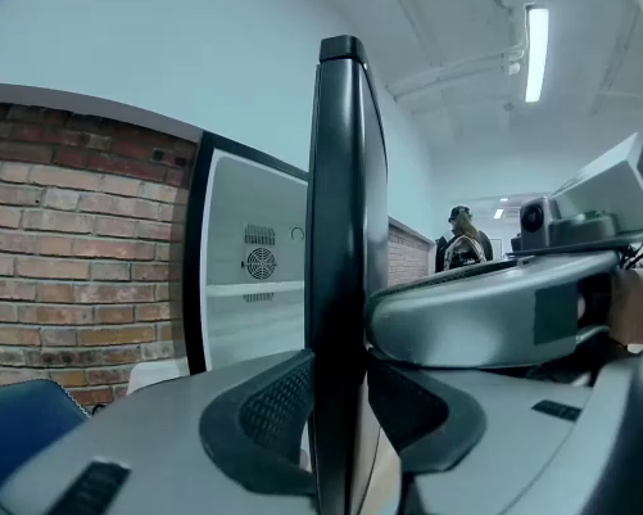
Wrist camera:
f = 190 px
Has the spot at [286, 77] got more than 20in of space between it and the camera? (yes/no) Yes.
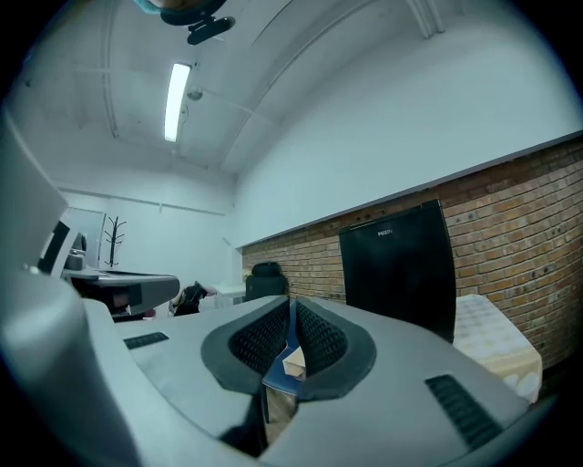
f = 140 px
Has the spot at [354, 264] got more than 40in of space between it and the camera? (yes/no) No.
